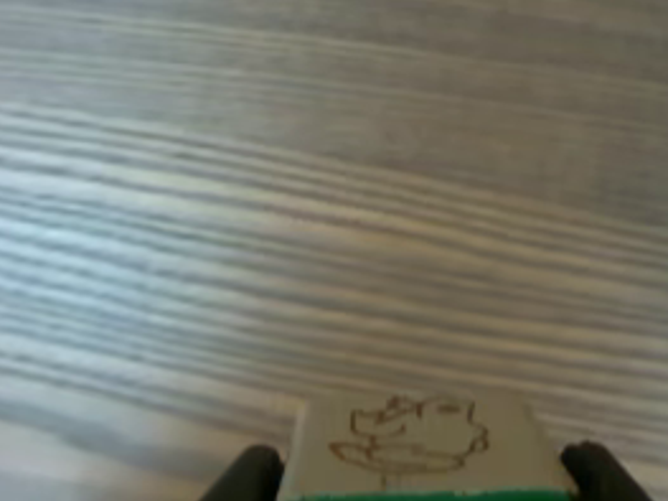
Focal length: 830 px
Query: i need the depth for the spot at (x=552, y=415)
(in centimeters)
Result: Maybe 29.4 centimeters.
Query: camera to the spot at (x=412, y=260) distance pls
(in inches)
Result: I'd say 10.7 inches.
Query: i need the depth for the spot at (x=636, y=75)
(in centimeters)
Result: Depth: 23.4 centimeters.
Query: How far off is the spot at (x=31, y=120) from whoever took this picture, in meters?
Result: Approximately 0.266 meters.
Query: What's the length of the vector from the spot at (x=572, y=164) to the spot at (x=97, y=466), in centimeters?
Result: Estimated: 21.0 centimeters.
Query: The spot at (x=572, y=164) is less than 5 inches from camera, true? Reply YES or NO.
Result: NO
